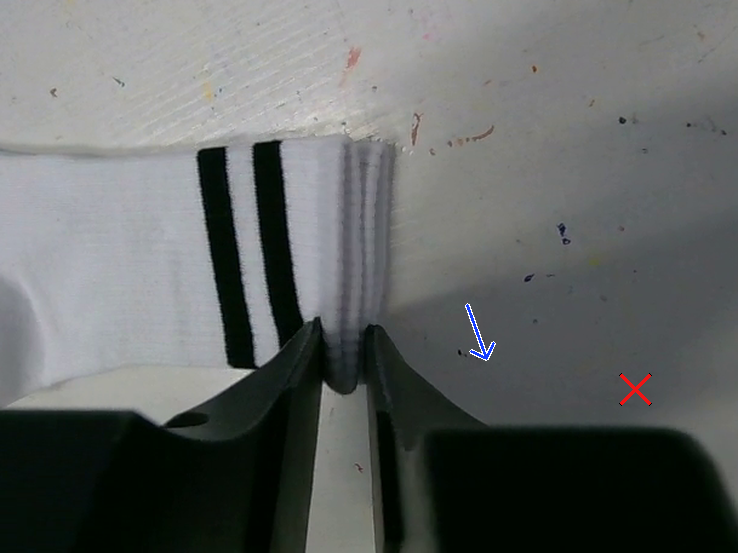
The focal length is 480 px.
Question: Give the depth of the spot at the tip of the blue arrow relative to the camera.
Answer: 14.7 centimetres.

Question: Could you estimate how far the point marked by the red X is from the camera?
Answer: 14.0 centimetres.

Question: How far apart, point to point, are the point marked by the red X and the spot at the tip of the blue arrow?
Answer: 4.4 centimetres.

